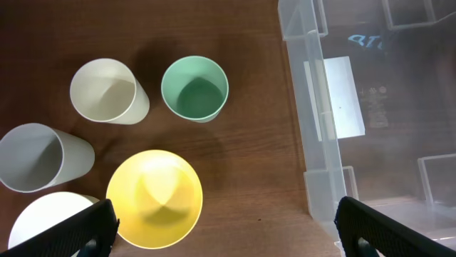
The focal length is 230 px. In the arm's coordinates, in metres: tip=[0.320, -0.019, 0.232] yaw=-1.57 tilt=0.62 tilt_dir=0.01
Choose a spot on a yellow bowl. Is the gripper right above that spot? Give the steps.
Yellow bowl: at (154, 193)
Going straight down, the gripper lands at: (228, 180)
Offset right in the image: about -0.107 m
Offset up in the image: about -0.020 m
Image right, in the arm's axes = (cos(yaw), sin(yaw)) = (cos(-1.57), sin(-1.57)) = (0.001, -1.000)
Image up, in the arm's axes = (-sin(yaw), cos(yaw)) = (1.000, 0.001)
Move = offset right * image right + offset up * image up = -0.107 * (0.001, -1.000) + (-0.020) * (1.000, 0.001) = (-0.020, 0.107) m
Goal = tip + move = (0.320, -0.019) + (-0.020, 0.107) = (0.300, 0.088) m
Length of the move = sqrt((-0.020)^2 + 0.107^2) = 0.109 m
Lined up (within 0.02 m)? 0.109 >= 0.02, so no
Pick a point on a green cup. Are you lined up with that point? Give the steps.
Green cup: at (195, 81)
Going straight down, the gripper lands at: (228, 180)
Offset right in the image: about -0.050 m
Offset up in the image: about 0.140 m
Image right, in the arm's axes = (cos(yaw), sin(yaw)) = (cos(-1.57), sin(-1.57)) = (0.001, -1.000)
Image up, in the arm's axes = (-sin(yaw), cos(yaw)) = (1.000, 0.001)
Move = offset right * image right + offset up * image up = -0.050 * (0.001, -1.000) + 0.140 * (1.000, 0.001) = (0.140, 0.050) m
Goal = tip + move = (0.320, -0.019) + (0.140, 0.050) = (0.460, 0.031) m
Length of the move = sqrt(0.140^2 + 0.050^2) = 0.149 m
Lined up (within 0.02 m)? 0.149 >= 0.02, so no
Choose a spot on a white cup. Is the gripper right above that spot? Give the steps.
White cup: at (110, 100)
Going straight down, the gripper lands at: (228, 180)
Offset right in the image: about -0.173 m
Offset up in the image: about 0.112 m
Image right, in the arm's axes = (cos(yaw), sin(yaw)) = (cos(-1.57), sin(-1.57)) = (0.001, -1.000)
Image up, in the arm's axes = (-sin(yaw), cos(yaw)) = (1.000, 0.001)
Move = offset right * image right + offset up * image up = -0.173 * (0.001, -1.000) + 0.112 * (1.000, 0.001) = (0.112, 0.173) m
Goal = tip + move = (0.320, -0.019) + (0.112, 0.173) = (0.432, 0.154) m
Length of the move = sqrt(0.112^2 + 0.173^2) = 0.206 m
Lined up (within 0.02 m)? 0.206 >= 0.02, so no
